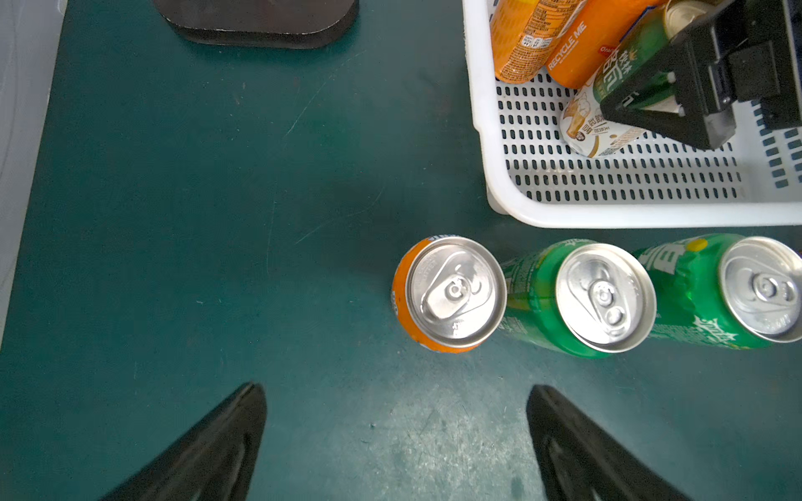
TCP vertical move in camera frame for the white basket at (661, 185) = Up.
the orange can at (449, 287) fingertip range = 6.4 cm.
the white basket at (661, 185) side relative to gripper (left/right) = Right.
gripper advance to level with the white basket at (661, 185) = 20.9 cm.
